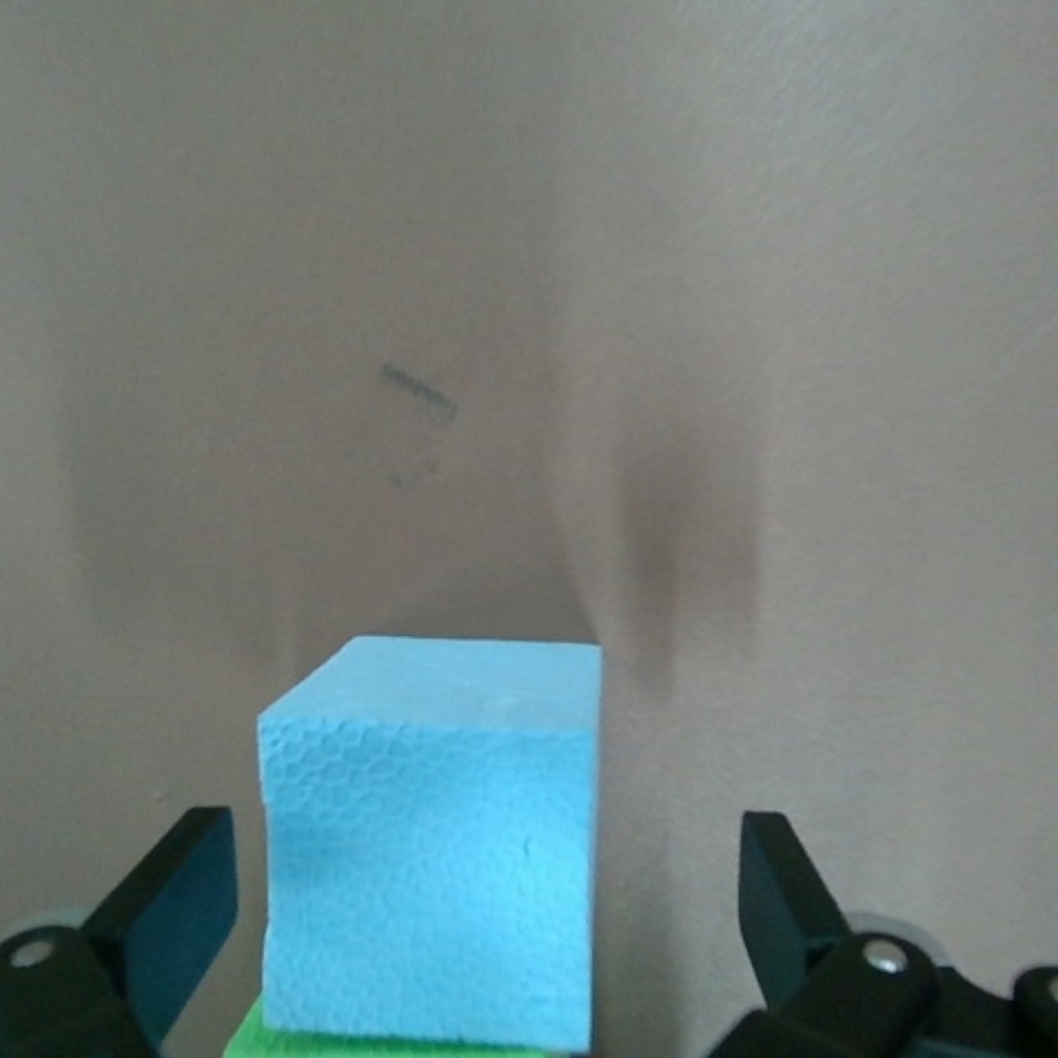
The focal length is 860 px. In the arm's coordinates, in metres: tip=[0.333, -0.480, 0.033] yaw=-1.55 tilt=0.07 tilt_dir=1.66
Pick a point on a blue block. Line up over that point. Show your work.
Blue block: pixel (429, 764)
Where the gripper would land: (487, 860)
Error right in the picture ≈ -0.006 m
Error up in the picture ≈ 0.025 m
Picture right, in the arm's axes = (cos(yaw), sin(yaw)) = (cos(-1.55), sin(-1.55)) = (0.021, -1.000)
Picture up, in the arm's axes = (-sin(yaw), cos(yaw)) = (1.000, 0.021)
Move = error right · picture right + error up · picture up = -0.006 · (0.021, -1.000) + 0.025 · (1.000, 0.021) = (0.025, 0.007) m
Goal = tip + move = (0.333, -0.480) + (0.025, 0.007) = (0.358, -0.473) m
Distance to move = √(0.025² + 0.007²) = 0.026 m
Lined up before moving (within 0.02 m)? 0.026 ≥ 0.02, so no
